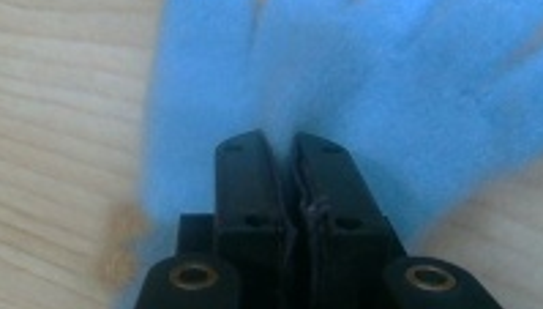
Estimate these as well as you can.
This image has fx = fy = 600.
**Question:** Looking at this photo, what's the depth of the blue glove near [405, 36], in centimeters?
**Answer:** Around 14.5 cm.

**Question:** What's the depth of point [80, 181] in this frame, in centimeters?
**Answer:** Looks like 14.4 cm.

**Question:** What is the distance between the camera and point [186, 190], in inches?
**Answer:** I'd estimate 5.0 in.

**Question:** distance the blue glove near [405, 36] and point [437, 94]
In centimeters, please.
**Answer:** Roughly 1.8 cm in a straight line.

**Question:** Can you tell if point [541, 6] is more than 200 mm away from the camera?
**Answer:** Nope.

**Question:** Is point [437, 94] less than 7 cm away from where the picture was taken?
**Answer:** Nope.

